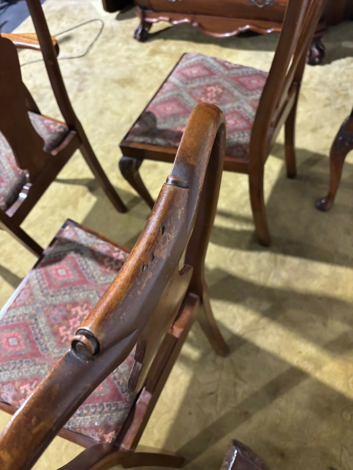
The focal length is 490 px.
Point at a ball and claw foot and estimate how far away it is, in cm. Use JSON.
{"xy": [316, 52], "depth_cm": 248.0}
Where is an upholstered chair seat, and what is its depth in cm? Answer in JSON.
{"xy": [208, 90], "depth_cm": 172.2}
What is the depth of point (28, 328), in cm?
135.9
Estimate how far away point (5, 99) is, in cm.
138.9
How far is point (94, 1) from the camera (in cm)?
321.4
